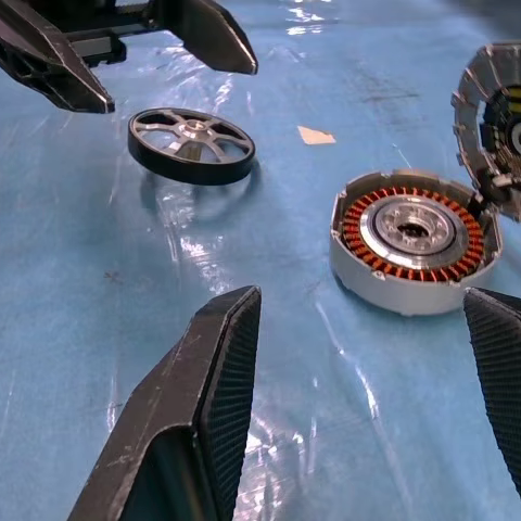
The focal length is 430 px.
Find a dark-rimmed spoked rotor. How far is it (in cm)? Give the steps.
Position in the image: (191, 147)
Edge pixels: (128, 134), (252, 159)
Span in the image = √((252 - 128)² + (159 - 134)²) = 126 px
Physical span ≈ 7.9 cm
Distance from the camera = focal length × physical span / span in the image = 430 × 7.9 / 126 = 27.0 cm
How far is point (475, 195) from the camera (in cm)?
23.7
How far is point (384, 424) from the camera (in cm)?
18.5
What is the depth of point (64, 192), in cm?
28.1
